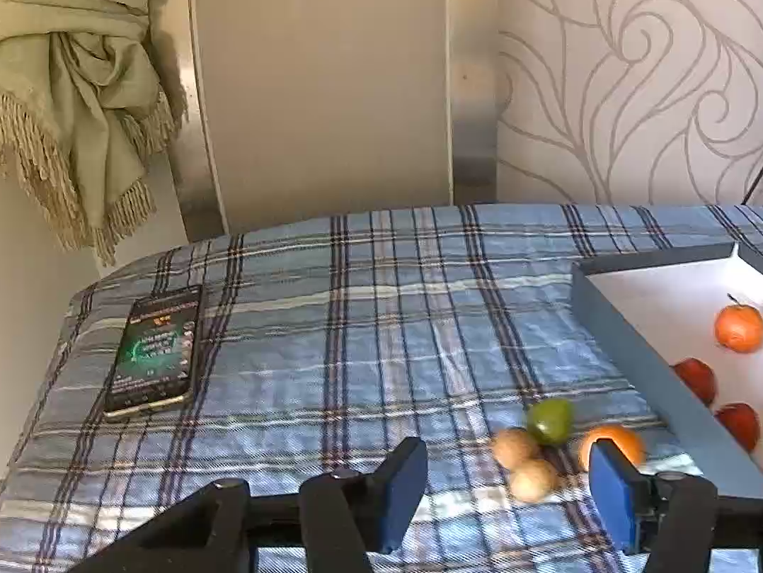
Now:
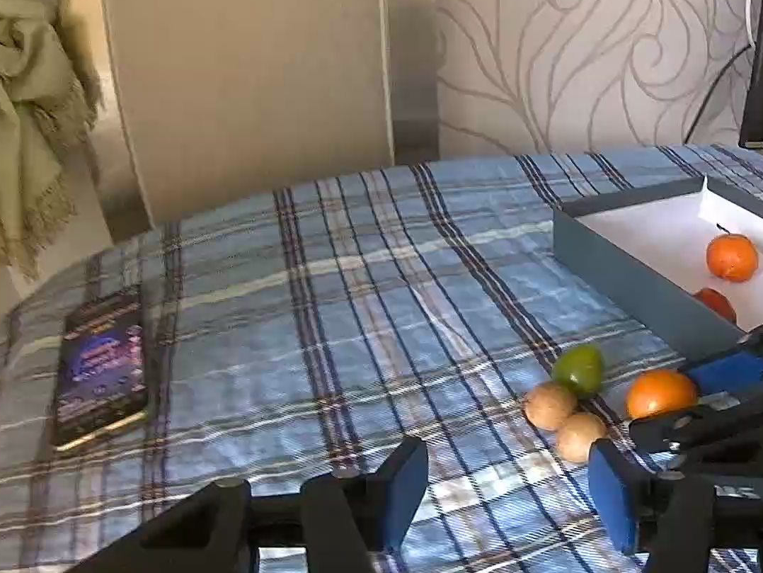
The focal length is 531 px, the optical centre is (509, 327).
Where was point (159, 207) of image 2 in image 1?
[233, 214]
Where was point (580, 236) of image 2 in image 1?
[588, 294]
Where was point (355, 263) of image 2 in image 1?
[390, 293]
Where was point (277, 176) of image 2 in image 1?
[341, 199]
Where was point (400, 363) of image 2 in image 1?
[402, 390]
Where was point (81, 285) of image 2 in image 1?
[152, 277]
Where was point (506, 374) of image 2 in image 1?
[489, 413]
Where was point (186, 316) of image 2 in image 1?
[235, 320]
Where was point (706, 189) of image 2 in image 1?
[735, 255]
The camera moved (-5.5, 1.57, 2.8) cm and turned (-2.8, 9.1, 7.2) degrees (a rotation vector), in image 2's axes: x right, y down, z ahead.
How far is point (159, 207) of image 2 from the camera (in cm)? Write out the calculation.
Match in image 1: (233, 214)
Lens distortion: too large to triangulate
Estimated depth ≈ 46.9 cm
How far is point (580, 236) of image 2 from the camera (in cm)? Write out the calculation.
Match in image 1: (588, 294)
Lens distortion: small
With the camera's turn undone = (588, 294) rotated by (2.8, -9.1, -7.2) degrees = (497, 264)
Disparity in x = 497 − 580 = -83 px
Pixels from centre = 497 − 509 = -12 px
Depth = (focal length × move right − pixels from centre × move ahead) ÷ disparity = (531 × (-5.5) − (-12) × 2.8) ÷ (-83) = (-2920.5 − (-33.6)) ÷ (-83) = -2886.9 ÷ (-83) = 34.8 cm
